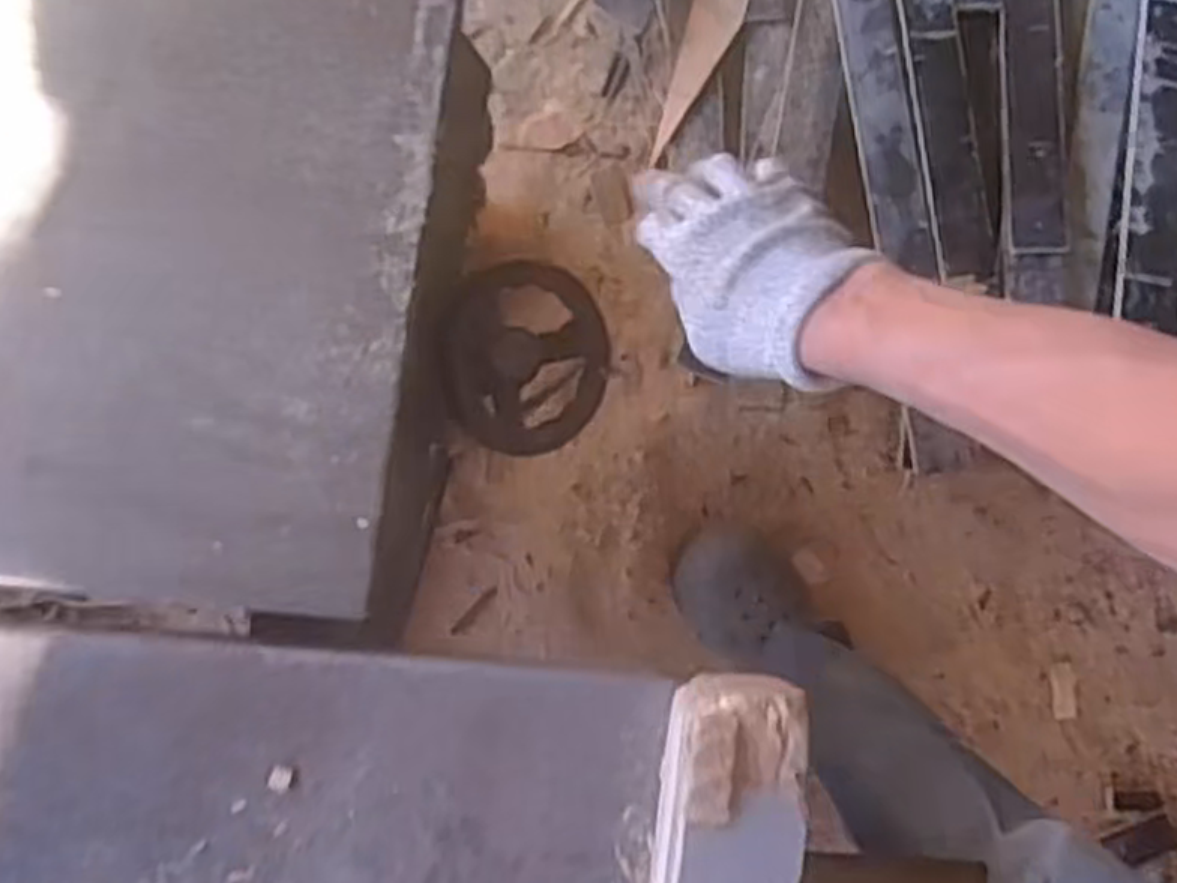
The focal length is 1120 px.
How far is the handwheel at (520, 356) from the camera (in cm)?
70.9
